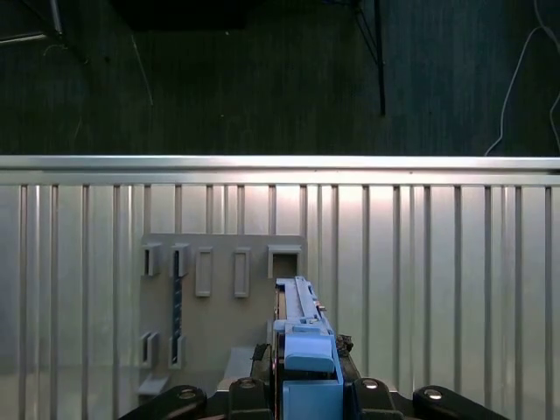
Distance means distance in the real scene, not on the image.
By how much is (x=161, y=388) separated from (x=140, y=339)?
0.201ft

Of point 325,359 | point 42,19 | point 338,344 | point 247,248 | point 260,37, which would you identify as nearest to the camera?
point 325,359

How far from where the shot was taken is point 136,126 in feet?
4.113

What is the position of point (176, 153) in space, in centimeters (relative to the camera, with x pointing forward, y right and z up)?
(125.8, -37.8, 22.0)

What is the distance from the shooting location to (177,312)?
1.365 ft

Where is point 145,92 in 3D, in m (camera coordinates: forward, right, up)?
(1.255, -0.491, 0.444)

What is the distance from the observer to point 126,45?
1.257 meters

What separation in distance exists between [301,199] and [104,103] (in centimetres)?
111.9

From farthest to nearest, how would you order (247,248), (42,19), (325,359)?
(42,19) → (247,248) → (325,359)

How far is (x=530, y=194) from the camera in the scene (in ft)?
1.457

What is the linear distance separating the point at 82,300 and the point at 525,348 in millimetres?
572

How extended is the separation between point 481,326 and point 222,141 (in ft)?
3.355

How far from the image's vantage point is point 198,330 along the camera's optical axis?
42.7cm

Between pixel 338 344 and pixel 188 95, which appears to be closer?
pixel 338 344

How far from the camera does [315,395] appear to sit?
11.6 cm

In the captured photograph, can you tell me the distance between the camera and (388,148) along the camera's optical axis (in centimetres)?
125.7

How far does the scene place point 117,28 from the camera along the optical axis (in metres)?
1.257

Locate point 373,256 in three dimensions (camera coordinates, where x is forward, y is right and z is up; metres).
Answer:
(0.441, 0.118, -0.054)

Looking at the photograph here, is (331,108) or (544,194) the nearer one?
(544,194)

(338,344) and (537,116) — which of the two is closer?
(338,344)

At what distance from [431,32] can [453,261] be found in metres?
1.154

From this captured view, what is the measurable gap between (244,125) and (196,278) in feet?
3.036

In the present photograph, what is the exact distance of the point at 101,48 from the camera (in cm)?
125.5
